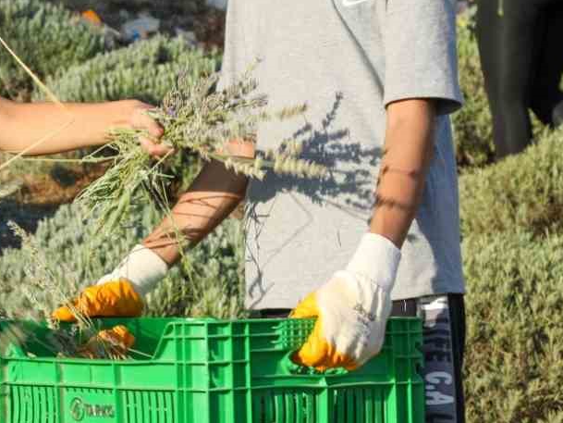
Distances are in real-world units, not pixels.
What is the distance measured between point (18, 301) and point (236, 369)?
2.80m

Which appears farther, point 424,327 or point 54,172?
point 54,172

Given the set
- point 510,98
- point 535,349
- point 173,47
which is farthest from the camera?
point 173,47

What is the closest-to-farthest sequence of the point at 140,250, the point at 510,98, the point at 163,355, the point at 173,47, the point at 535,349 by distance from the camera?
the point at 163,355, the point at 140,250, the point at 535,349, the point at 510,98, the point at 173,47

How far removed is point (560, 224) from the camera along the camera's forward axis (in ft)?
21.9

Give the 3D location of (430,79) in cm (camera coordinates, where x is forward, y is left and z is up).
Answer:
(254, -22, 19)

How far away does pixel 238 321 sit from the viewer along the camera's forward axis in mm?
2291

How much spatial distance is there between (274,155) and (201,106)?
0.14 meters

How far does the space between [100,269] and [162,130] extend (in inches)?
93.1

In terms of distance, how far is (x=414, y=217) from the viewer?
2597 mm

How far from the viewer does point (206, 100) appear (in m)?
2.64

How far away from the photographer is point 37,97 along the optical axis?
8.50m

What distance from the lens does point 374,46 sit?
264 cm

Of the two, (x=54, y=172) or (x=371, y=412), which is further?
(x=54, y=172)

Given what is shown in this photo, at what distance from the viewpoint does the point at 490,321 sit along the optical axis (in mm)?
5037

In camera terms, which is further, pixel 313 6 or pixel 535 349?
pixel 535 349

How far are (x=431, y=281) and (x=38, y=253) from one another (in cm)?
62

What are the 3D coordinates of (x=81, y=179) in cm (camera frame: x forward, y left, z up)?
(758, 88, 14)

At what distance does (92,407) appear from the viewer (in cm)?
242

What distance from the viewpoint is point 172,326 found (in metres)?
2.35

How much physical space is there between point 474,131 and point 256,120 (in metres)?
5.46

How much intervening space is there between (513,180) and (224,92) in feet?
13.4

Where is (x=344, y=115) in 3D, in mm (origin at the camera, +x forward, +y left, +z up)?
(2650, -95, 147)
